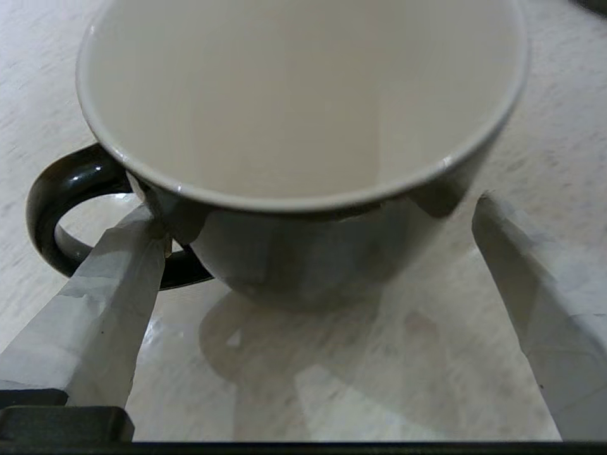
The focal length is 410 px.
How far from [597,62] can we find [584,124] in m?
0.046

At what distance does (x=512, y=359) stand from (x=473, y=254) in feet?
0.133

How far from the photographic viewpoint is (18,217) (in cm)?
18.4

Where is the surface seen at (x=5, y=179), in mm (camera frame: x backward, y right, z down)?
(-196, -148, -24)

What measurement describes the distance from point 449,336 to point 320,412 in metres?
0.053

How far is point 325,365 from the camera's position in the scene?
5.75 inches

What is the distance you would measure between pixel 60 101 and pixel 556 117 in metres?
0.256

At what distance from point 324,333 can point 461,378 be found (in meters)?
0.049

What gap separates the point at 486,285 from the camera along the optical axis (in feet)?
0.516

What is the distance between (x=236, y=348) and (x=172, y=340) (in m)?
0.025

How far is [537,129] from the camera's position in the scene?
19.5 cm

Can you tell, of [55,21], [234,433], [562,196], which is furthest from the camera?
[55,21]

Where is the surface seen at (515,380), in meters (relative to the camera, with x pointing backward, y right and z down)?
(-0.141, 0.072, 0.052)

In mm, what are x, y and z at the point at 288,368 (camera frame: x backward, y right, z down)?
(-146, -5, 51)

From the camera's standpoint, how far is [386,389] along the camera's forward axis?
0.465 feet

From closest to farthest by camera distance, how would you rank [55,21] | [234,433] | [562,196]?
[234,433] < [562,196] < [55,21]

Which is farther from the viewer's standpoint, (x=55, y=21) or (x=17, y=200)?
(x=55, y=21)

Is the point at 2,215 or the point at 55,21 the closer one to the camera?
the point at 2,215

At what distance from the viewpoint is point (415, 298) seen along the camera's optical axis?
0.156 meters

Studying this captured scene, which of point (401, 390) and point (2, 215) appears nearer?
point (401, 390)

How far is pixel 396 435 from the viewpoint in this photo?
0.135 m

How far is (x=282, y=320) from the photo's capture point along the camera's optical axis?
0.508 ft

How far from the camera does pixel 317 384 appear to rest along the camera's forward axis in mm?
143
